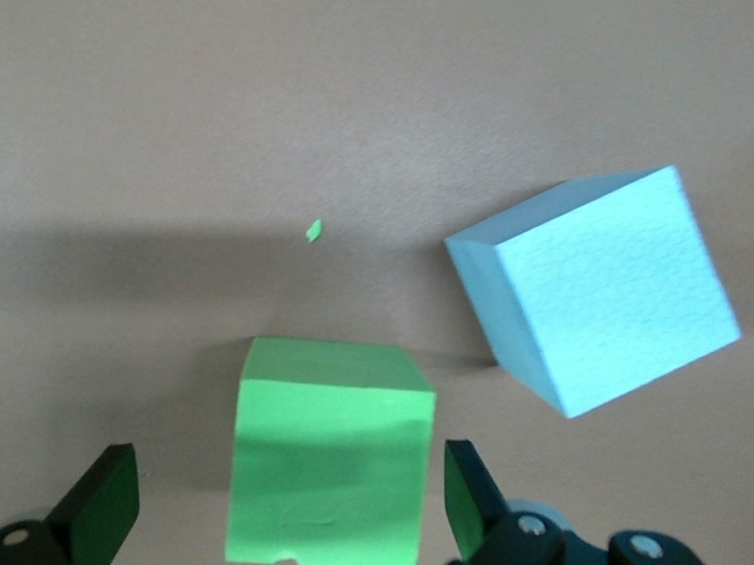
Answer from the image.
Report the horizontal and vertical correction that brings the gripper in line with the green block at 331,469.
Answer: Roughly 1.2 cm to the right and 0.3 cm down.
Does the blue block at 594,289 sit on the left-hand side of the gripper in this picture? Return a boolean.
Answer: false
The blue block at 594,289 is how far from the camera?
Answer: Its depth is about 15.8 cm.
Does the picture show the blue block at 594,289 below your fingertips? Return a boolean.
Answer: False.
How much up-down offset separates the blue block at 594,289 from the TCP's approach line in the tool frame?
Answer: 5.2 cm up in the tool frame.
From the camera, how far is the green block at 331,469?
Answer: 15.9 cm, roughly.
